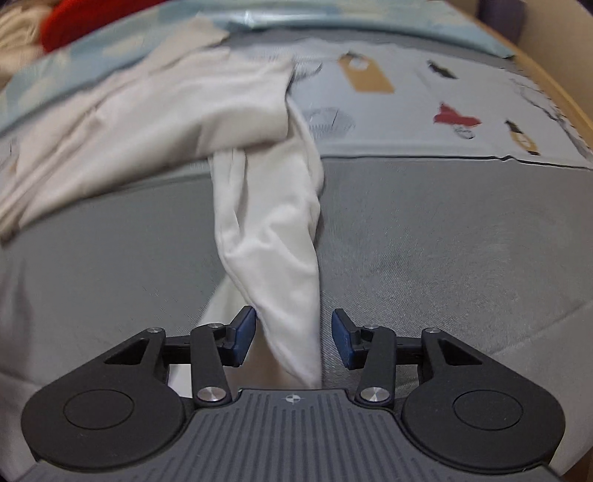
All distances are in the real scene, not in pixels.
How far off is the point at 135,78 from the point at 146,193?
12.83 inches

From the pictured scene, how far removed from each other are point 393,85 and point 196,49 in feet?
1.186

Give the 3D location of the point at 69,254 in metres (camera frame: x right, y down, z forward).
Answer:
(-0.227, 0.005, 0.219)

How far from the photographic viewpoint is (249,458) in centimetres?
4.0

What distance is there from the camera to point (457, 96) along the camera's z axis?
29.1 centimetres

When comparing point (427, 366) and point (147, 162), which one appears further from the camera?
point (147, 162)

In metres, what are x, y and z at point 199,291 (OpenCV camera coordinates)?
(-0.067, 0.031, 0.195)

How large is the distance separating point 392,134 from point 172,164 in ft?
0.744

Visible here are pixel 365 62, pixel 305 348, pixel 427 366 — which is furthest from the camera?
pixel 365 62

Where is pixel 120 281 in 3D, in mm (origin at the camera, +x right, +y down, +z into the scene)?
(-145, 27, 202)

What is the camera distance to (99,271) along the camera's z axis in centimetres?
20.8

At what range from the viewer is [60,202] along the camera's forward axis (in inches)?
9.66

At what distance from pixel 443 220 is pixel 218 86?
265 mm

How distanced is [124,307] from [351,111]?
29.4 centimetres

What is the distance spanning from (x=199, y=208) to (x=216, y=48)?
367mm

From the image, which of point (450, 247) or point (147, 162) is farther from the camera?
point (147, 162)

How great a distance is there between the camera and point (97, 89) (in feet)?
1.272

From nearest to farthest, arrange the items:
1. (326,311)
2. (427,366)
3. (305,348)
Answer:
(427,366) < (305,348) < (326,311)

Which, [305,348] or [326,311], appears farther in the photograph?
[326,311]

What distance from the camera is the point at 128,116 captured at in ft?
0.902

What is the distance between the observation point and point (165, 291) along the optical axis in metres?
0.197

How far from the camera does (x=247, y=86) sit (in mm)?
257

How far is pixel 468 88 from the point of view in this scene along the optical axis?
0.303 m
